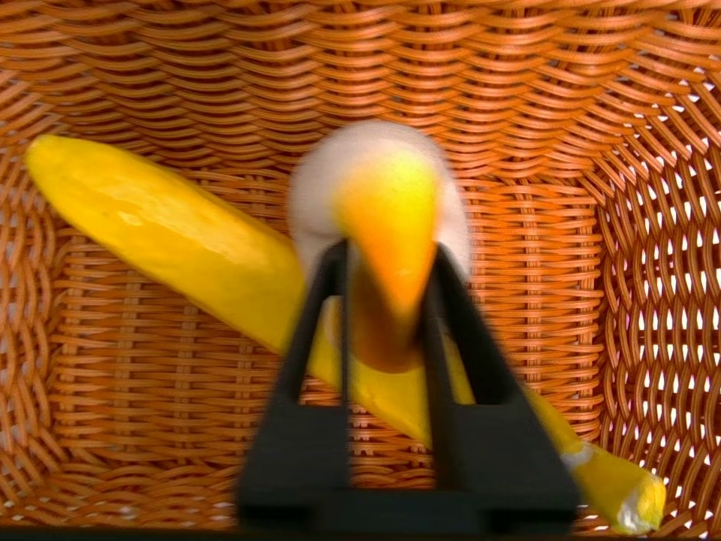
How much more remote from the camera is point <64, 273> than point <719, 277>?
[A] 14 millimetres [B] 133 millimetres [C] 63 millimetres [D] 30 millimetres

[D]

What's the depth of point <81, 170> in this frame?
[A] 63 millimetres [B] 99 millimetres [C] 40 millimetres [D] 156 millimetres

[D]

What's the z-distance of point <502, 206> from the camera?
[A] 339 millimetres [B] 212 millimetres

[B]

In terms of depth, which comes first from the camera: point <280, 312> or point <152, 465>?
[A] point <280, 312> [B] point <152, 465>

[A]

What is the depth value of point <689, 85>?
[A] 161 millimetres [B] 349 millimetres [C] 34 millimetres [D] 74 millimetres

[A]

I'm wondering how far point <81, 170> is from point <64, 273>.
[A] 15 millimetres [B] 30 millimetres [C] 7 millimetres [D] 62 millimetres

[D]

